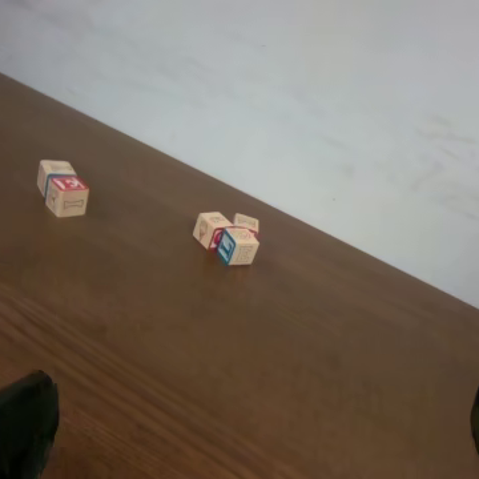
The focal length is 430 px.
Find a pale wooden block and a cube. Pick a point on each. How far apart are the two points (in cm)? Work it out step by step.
Pale wooden block: at (238, 244), depth ≈ 45.8 cm
Cube: at (212, 221), depth ≈ 47.8 cm
Offset in the image plane ≈ 3.9 cm
Depth offset = 47.8 - 45.8 = 2.0 cm
Total distance = √(offset in the image plane² + depth offset²) = √(3.9² + 2.0²) = 4.4 cm
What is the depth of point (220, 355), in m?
0.349
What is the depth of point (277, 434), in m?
0.304
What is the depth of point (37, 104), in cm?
66.8
